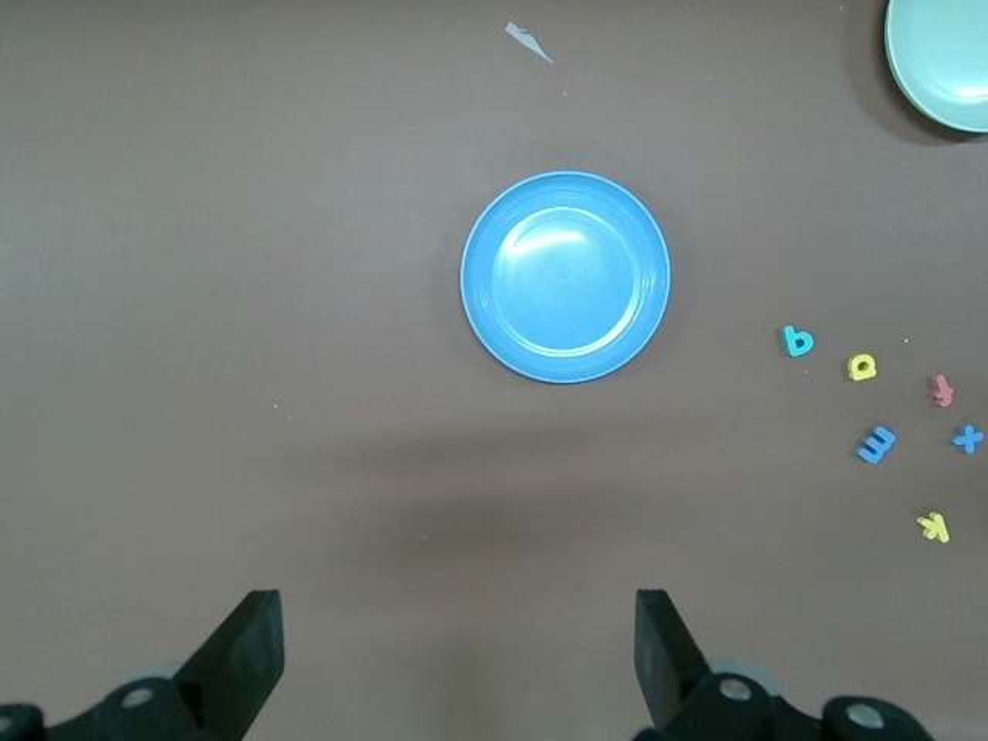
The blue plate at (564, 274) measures 196mm across.
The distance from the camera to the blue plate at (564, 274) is 577mm.
